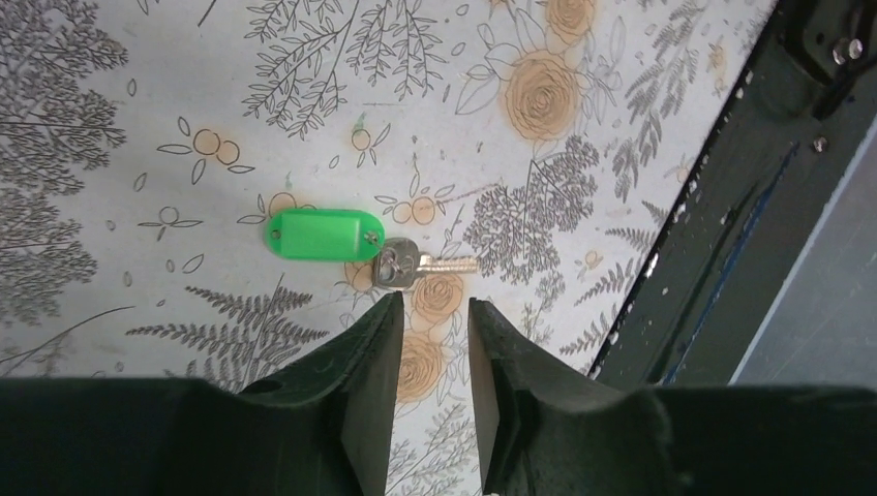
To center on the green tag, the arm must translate left.
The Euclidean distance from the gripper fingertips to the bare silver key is 6 centimeters.
